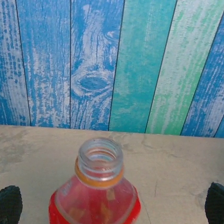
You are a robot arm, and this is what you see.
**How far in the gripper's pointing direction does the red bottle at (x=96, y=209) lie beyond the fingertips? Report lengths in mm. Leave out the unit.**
20

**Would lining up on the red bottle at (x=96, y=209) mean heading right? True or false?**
False.

